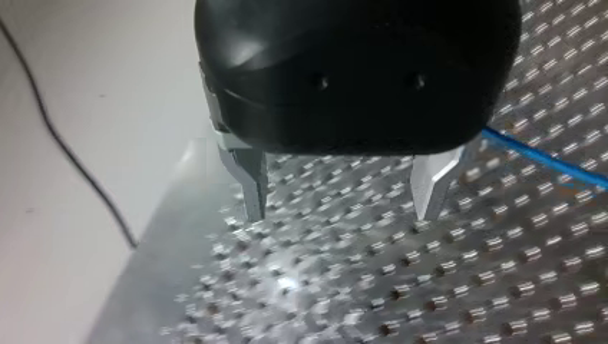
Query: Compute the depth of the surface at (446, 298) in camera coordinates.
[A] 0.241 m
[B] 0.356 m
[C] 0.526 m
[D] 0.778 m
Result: [A]
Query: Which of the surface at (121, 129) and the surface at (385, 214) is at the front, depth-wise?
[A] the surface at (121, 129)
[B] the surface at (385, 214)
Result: [B]
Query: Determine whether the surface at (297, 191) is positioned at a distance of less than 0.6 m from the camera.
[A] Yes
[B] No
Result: [A]
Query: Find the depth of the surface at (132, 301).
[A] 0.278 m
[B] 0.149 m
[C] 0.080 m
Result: [A]
